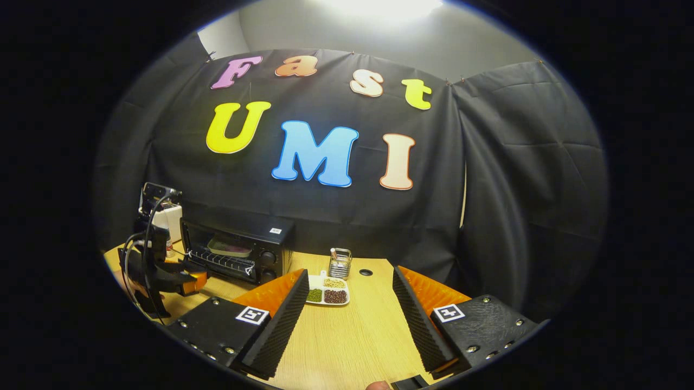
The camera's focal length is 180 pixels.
**Question:** How far is pixel <257, 80> from where the picture was taken?
**Answer:** ~620 mm.

**Question:** Estimate how far from the lens pixel <463, 188> is.
**Answer:** ~791 mm.

**Question:** With pixel <230, 154> as zero, what's the depth of pixel <425, 199>?
**Answer:** ~158 mm.

**Question:** From pixel <236, 96>, how far is pixel <257, 80>?
**Answer:** ~147 mm.

**Question:** what depth is pixel <227, 241> at
**Answer:** ~392 mm.

**Question:** Tell me whether pixel <286, 231> is closer to the camera than pixel <236, 96>. Answer yes or no.
**Answer:** Yes.

**Question:** Could you tell me how far apart pixel <463, 188> and pixel <230, 154> really are?
**Answer:** ~1183 mm.

